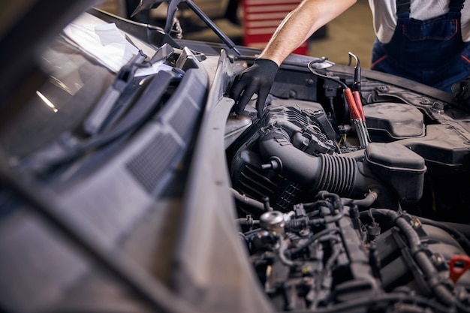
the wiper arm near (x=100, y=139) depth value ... 4.4 feet
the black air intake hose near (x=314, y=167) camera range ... 5.8 feet
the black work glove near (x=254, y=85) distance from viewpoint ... 6.3 feet
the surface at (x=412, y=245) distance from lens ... 5.0 feet
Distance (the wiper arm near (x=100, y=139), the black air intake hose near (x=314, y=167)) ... 2.0 feet
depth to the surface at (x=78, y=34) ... 5.9 feet
